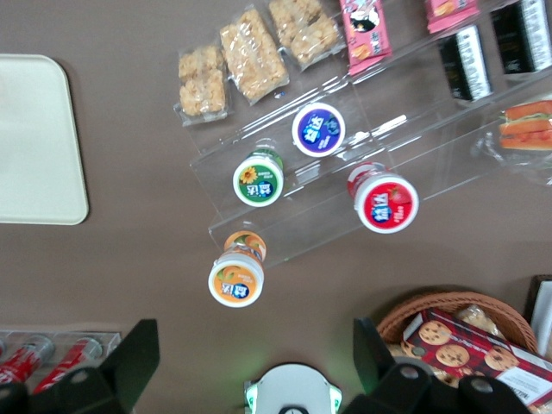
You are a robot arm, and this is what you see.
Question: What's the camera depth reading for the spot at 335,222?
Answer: About 55.4 cm

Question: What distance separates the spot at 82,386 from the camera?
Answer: About 9.2 cm

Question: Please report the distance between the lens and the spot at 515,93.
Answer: About 38.0 cm

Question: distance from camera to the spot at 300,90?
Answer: About 48.9 cm

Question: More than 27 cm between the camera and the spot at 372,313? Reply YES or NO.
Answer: YES

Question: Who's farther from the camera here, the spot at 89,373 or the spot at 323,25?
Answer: The spot at 323,25

